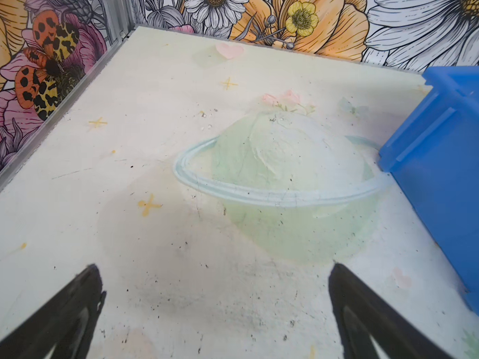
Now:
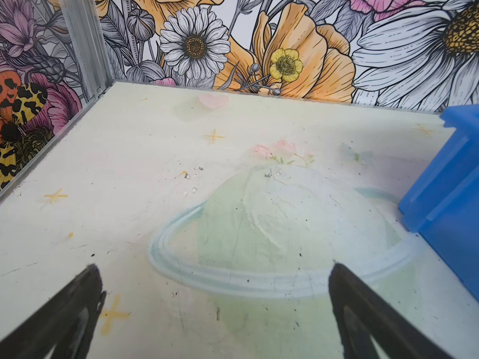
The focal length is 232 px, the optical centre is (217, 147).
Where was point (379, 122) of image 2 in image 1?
[383, 81]
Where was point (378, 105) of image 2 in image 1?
[386, 65]
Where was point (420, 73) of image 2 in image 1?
[432, 35]
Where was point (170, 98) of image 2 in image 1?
[189, 45]
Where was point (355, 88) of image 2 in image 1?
[366, 47]
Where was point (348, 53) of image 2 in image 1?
[364, 10]
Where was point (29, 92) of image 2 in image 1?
[65, 31]
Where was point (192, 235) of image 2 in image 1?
[207, 159]
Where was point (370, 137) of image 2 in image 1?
[370, 94]
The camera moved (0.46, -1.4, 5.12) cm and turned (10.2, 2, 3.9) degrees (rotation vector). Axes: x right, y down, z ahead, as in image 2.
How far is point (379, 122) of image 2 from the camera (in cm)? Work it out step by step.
In image 1: (383, 81)
Lens distortion: small
With the camera's turn undone = (383, 81) rotated by (-10.2, -2, -3.9) degrees = (362, 115)
Disparity in x = 362 - 379 = -17 px
Pixels from centre = 362 - 217 = 145 px
Depth = (focal length * move right - pixels from centre * move ahead) / disparity = (232 * 0.46 - 145 * 5.12) / (-17) = (106.72 - 742.4) / (-17) = -635.68 / (-17) = 37.4 cm
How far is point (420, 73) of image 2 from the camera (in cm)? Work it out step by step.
In image 1: (432, 35)
Lens distortion: small, but non-square pixels can throw off triangulation
Depth by eye ≈ 39.8 cm
